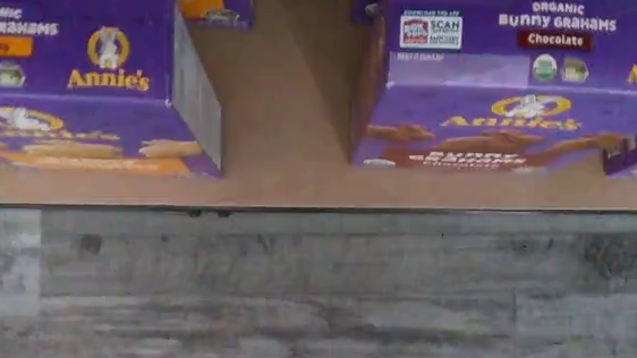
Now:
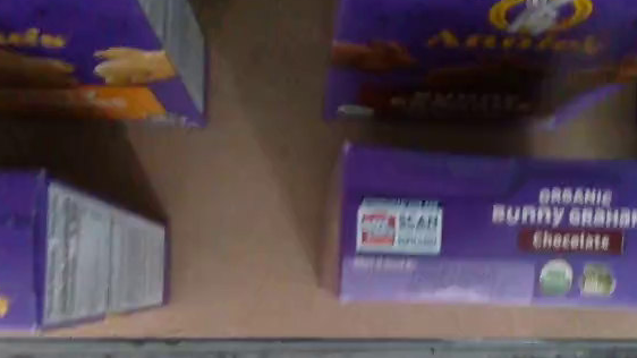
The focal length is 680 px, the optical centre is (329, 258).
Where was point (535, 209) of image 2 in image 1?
[529, 16]
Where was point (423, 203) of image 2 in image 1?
[448, 12]
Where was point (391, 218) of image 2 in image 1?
[425, 22]
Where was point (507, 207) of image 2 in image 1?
[509, 16]
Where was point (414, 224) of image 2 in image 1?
[441, 27]
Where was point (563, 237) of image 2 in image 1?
[550, 38]
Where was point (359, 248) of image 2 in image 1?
[402, 45]
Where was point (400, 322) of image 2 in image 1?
[417, 194]
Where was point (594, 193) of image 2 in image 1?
[571, 6]
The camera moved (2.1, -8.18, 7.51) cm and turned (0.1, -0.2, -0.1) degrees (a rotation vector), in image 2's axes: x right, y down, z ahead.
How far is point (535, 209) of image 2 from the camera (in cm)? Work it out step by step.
In image 1: (529, 16)
Lens distortion: small
Without the rotation = (529, 16) rotated by (-0.1, 0.2, 0.1) degrees = (532, 17)
Shift in y = 17 - 209 = -192 px
Pixels from centre = 17 - 258 = -241 px
Depth = (focal length * move down - pixels from centre * move ahead) / shift = (680 * (-8.18) - (-241) * 7.51) / (-192) = (-5562.4 - (-1809.91)) / (-192) = -3752.49 / (-192) = 19.5 cm
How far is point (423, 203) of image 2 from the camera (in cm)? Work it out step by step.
In image 1: (448, 12)
Lens distortion: small
Without the rotation = (448, 12) rotated by (-0.1, 0.2, 0.1) degrees = (451, 13)
Shift in y = 13 - 203 = -190 px
Pixels from centre = 13 - 258 = -245 px
Depth = (focal length * move down - pixels from centre * move ahead) / shift = (680 * (-8.18) - (-245) * 7.51) / (-190) = (-5562.4 - (-1839.95)) / (-190) = -3722.45 / (-190) = 19.6 cm
